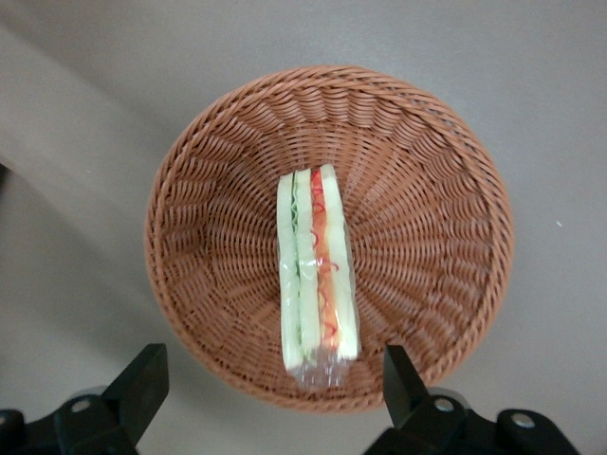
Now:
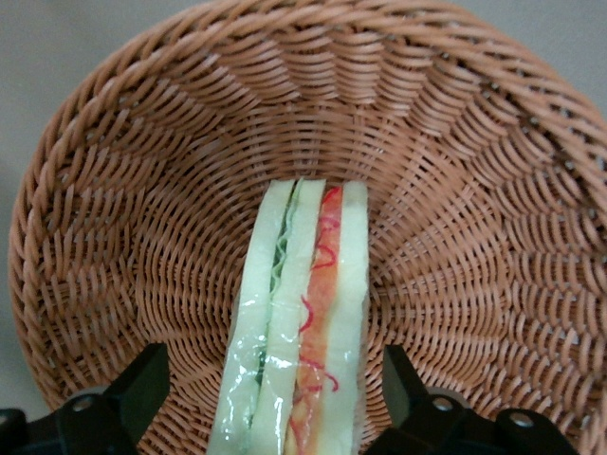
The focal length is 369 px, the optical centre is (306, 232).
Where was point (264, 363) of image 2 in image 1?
[298, 265]
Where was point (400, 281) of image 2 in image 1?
[370, 217]
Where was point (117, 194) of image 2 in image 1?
[193, 208]
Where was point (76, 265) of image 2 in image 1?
[179, 255]
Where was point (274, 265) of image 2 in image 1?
[292, 219]
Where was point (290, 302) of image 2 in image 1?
[305, 234]
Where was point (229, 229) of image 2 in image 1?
[262, 212]
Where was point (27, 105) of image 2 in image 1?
[126, 170]
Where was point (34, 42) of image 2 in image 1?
[125, 133]
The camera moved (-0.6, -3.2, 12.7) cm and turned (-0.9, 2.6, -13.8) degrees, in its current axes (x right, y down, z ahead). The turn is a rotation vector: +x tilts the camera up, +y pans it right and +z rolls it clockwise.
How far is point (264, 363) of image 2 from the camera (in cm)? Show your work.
Same point in image 1: (298, 265)
Lens distortion: small
Corrected for the turn = (298, 265) rotated by (0.9, -2.6, 13.8) degrees = (274, 254)
Parallax in y = 254 - 363 = -109 px
Pixels from centre = 254 - 232 = 22 px
Depth = (focal length × move down - pixels from centre × move ahead) / parallax = (369 × (-3.2) - 22 × 12.7) / (-109) = (-1180.8 - 279.4) / (-109) = -1460.2 / (-109) = 13.4 cm
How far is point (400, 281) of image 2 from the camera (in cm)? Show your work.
Same point in image 1: (370, 217)
Lens distortion: small
Corrected for the turn = (370, 217) rotated by (0.9, -2.6, 13.8) degrees = (355, 225)
Parallax in y = 225 - 281 = -56 px
Pixels from centre = 225 - 232 = -7 px
Depth = (focal length × move down - pixels from centre × move ahead) / parallax = (369 × (-3.2) - (-7) × 12.7) / (-56) = (-1180.8 - (-88.9)) / (-56) = -1091.9 / (-56) = 19.5 cm
